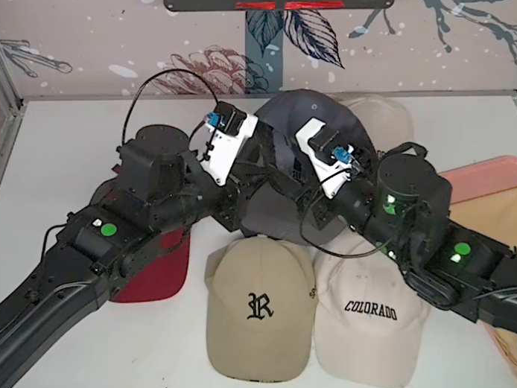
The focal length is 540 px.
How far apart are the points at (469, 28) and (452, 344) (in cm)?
66.4
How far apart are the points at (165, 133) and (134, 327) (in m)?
0.461
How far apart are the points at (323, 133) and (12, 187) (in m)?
0.769
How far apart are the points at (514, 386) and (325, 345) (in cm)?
29.1
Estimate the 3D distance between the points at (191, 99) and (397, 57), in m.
0.480
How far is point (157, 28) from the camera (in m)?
1.158
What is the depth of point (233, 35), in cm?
117.1
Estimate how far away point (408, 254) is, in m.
0.547
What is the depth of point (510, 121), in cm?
120.4
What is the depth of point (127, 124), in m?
0.534
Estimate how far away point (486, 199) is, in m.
1.040
